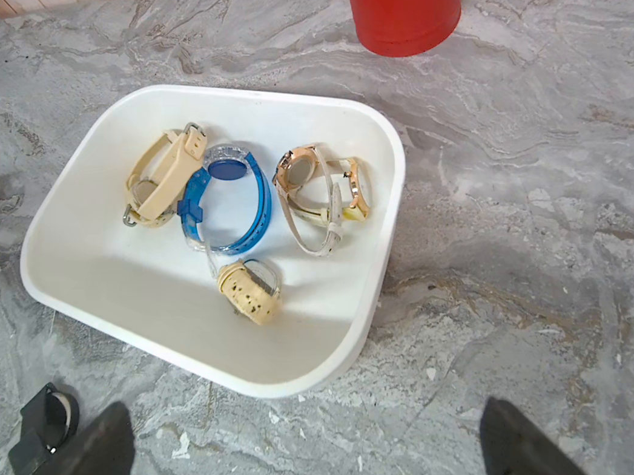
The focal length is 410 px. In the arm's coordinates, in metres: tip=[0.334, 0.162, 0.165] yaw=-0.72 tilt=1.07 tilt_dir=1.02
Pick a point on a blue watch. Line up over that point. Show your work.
Blue watch: at (228, 170)
Where the gripper would land: (401, 457)
Offset right in the picture ≈ -0.110 m
Offset up in the picture ≈ 0.180 m
Picture right, in the arm's axes = (cos(yaw), sin(yaw)) = (cos(-0.72), sin(-0.72)) = (0.752, -0.659)
Picture up, in the arm's axes = (-sin(yaw), cos(yaw)) = (0.659, 0.752)
Move = offset right * picture right + offset up * picture up = -0.110 * (0.752, -0.659) + 0.180 * (0.659, 0.752) = (0.036, 0.208) m
Goal = tip + move = (0.334, 0.162) + (0.036, 0.208) = (0.370, 0.370) m
Length of the move = sqrt(0.036^2 + 0.208^2) = 0.211 m
Lined up before moving (within 0.02 m)? 0.211 >= 0.02, so no
